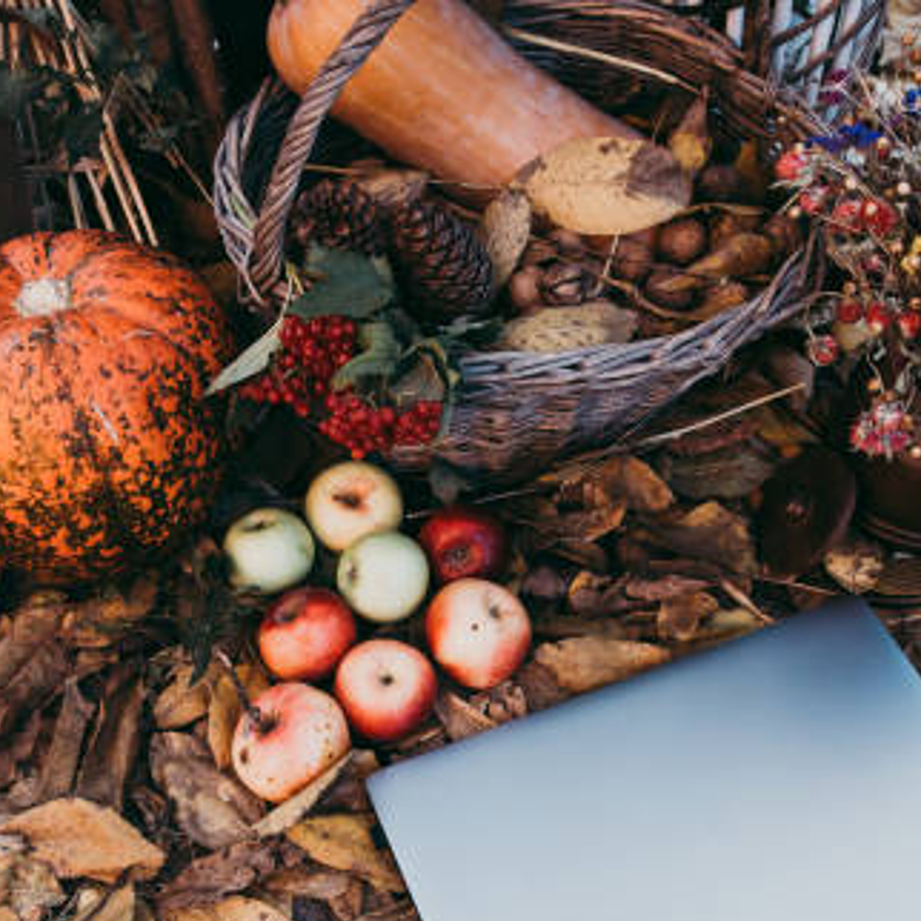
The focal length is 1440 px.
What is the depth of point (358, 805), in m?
0.84
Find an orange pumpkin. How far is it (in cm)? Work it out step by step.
Pixel: (61, 401)
Opposite edges: (12, 241), (115, 570)
Size in pixels = sqrt((115 - 12)^2 + (570 - 241)^2) = 345 px
Physical size ≈ 20.6 cm
Depth = focal length * physical size / size in pixels = 1440 * 20.6 / 345 = 86.0 cm
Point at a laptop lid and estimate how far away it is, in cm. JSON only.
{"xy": [702, 859], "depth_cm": 76.9}
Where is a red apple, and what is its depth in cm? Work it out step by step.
Pixel: (287, 739)
Opposite edges: (244, 782), (330, 696)
Size in pixels = sqrt((330 - 244)^2 + (782 - 696)^2) = 122 px
Physical size ≈ 7.1 cm
Depth = focal length * physical size / size in pixels = 1440 * 7.1 / 122 = 83.8 cm
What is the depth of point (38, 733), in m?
0.89
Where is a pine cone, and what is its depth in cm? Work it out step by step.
Pixel: (441, 261)
Opposite edges: (407, 207), (470, 313)
Size in pixels = sqrt((470 - 407)^2 + (313 - 207)^2) = 123 px
Physical size ≈ 6.9 cm
Depth = focal length * physical size / size in pixels = 1440 * 6.9 / 123 = 80.8 cm
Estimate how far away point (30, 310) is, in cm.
85.9
